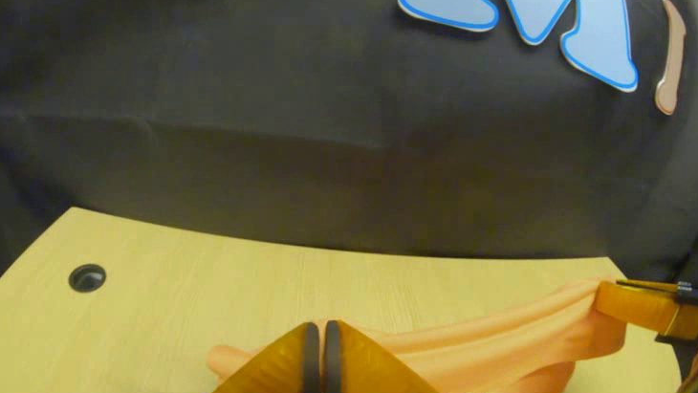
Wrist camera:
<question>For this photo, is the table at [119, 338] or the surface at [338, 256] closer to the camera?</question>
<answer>the table at [119, 338]</answer>
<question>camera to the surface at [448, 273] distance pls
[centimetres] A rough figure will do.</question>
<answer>about 45cm</answer>
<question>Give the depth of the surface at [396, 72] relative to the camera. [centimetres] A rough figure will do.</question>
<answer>about 33cm</answer>
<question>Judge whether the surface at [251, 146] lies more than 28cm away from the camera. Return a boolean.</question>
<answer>true</answer>
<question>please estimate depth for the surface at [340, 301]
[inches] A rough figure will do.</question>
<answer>about 15in</answer>
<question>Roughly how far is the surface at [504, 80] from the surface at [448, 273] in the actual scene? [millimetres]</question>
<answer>about 331mm</answer>
